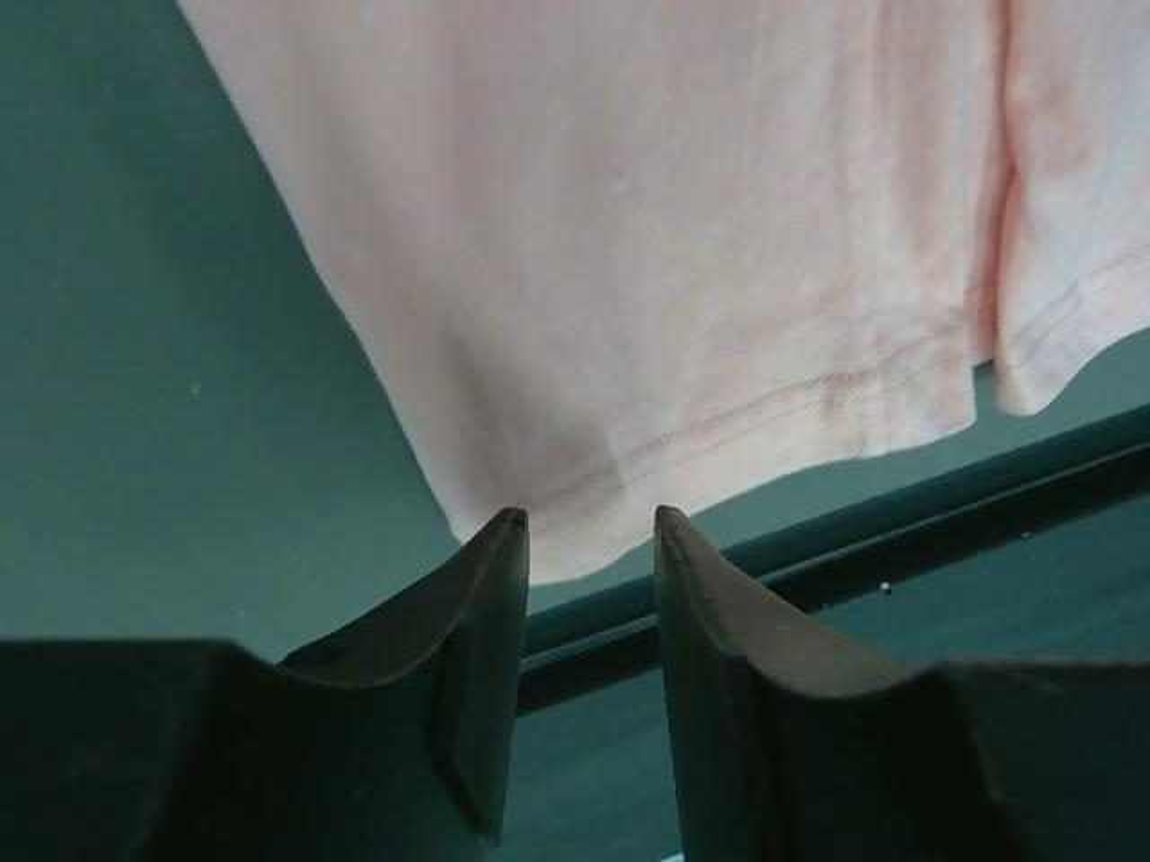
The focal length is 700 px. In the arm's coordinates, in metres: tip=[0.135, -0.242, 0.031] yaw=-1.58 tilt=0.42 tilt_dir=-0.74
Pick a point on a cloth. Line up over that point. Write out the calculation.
Cloth: pixel (680, 252)
Going straight down, the gripper lands at: (573, 489)
Gap right in the image ≈ 0.024 m
Gap up in the image ≈ 0.050 m
Image right, in the arm's axes = (cos(yaw), sin(yaw)) = (cos(-1.58), sin(-1.58)) = (-0.009, -1.000)
Image up, in the arm's axes = (-sin(yaw), cos(yaw)) = (1.000, -0.009)
Move = gap right × image right + gap up × image up = 0.024 × (-0.009, -1.000) + 0.050 × (1.000, -0.009) = (0.050, -0.024) m
Target = tip + move = (0.135, -0.242) + (0.050, -0.024) = (0.185, -0.266) m
Length of the move = √(0.050² + (-0.024)²) = 0.055 m
Lined up already (within 0.02 m)? 0.055 ≥ 0.02, so no
